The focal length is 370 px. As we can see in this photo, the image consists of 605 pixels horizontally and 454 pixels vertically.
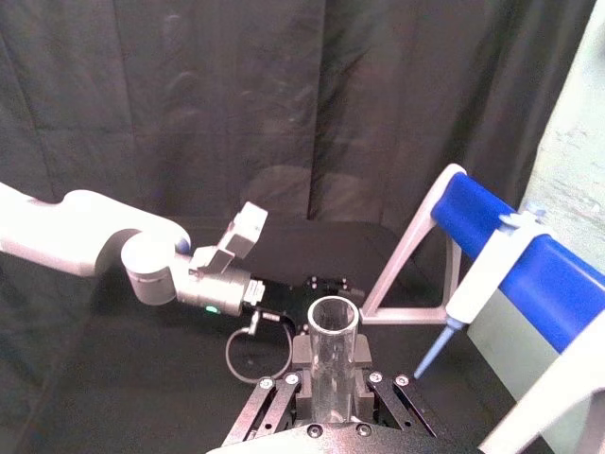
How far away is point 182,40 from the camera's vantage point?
0.69 metres

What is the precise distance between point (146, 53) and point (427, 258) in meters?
0.78

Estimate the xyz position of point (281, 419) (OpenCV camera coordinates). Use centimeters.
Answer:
(-0.8, 7.4, 14.3)

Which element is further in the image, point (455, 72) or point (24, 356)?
point (24, 356)

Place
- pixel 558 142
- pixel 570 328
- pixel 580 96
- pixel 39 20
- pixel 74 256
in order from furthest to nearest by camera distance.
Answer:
pixel 558 142 → pixel 580 96 → pixel 39 20 → pixel 74 256 → pixel 570 328

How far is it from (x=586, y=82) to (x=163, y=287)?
843 millimetres

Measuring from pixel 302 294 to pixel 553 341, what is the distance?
0.26m

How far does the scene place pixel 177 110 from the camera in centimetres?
74.4

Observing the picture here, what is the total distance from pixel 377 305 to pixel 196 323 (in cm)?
28.3

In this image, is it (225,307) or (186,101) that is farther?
(186,101)

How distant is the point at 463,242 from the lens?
0.44m

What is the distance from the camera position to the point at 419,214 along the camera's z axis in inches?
20.53

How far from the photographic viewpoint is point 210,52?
700 mm

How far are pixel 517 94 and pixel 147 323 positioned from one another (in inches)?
31.46

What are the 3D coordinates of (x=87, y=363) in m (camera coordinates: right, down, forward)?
(-0.277, 0.176, 0.478)

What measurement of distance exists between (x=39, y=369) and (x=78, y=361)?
2.536ft

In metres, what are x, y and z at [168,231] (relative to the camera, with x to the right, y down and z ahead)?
(-0.168, 0.004, 0.469)

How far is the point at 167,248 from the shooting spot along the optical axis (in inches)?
17.41

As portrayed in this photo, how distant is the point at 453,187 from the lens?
19.07 inches

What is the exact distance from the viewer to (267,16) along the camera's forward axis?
67.8cm

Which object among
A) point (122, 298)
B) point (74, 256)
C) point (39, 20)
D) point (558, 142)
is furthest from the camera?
point (558, 142)

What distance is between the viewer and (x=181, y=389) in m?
0.46

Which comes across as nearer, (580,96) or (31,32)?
(31,32)
